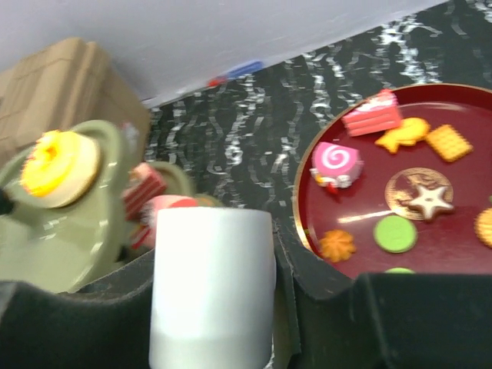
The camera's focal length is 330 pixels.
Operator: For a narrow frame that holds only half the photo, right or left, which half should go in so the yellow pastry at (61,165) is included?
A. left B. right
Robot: A
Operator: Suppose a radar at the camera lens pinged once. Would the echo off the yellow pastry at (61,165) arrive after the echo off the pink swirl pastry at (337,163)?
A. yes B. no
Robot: B
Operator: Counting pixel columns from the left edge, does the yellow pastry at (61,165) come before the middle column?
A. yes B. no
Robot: A
